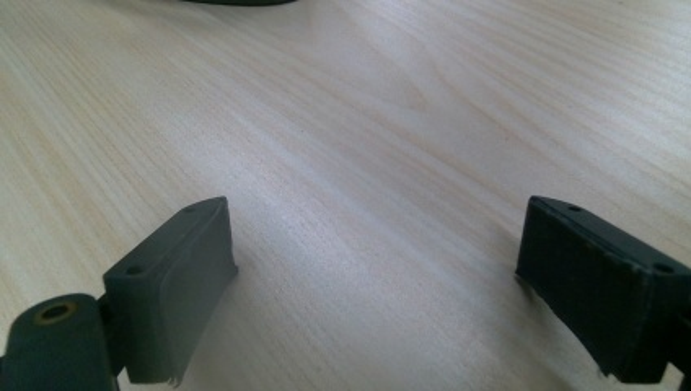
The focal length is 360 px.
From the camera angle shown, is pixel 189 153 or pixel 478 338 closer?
pixel 478 338

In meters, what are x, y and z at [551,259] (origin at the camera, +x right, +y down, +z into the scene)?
(0.050, 0.016, 0.085)

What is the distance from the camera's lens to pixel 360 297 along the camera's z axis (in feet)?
0.392

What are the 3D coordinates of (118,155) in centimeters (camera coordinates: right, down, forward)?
(-9.9, -1.7, 15.4)

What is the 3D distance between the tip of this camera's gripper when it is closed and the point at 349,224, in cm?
2.3

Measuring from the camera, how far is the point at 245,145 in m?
0.154

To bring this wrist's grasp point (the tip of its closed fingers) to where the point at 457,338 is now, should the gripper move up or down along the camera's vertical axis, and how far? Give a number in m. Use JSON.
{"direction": "down", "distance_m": 0.039}

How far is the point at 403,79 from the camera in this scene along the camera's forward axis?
0.174 meters

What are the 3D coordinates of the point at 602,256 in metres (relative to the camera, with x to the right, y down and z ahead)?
(0.051, 0.012, 0.070)

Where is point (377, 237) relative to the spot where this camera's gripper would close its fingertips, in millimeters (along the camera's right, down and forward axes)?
(3, 9, 18)

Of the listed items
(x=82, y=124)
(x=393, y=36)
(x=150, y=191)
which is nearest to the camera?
(x=150, y=191)

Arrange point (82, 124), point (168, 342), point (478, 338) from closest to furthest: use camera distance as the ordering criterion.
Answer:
point (168, 342), point (478, 338), point (82, 124)

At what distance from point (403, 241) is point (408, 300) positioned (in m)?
0.021

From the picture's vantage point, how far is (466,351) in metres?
0.110

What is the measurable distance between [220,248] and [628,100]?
0.189 metres

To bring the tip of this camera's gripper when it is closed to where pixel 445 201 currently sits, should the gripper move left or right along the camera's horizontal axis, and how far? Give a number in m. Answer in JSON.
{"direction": "right", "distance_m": 0.030}

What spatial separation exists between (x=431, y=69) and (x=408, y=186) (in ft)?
0.237

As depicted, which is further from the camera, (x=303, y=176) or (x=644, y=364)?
(x=303, y=176)

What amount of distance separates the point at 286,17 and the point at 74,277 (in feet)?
0.547

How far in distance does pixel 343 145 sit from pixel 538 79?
0.343 ft

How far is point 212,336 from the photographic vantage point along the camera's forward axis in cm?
11.3

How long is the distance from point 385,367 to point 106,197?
125mm

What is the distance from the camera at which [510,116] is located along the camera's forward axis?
0.526 ft

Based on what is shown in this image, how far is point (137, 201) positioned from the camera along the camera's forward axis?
0.464ft

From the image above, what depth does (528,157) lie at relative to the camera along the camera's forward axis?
5.84 inches

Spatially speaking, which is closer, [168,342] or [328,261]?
[168,342]

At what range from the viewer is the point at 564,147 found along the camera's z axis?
0.494 ft
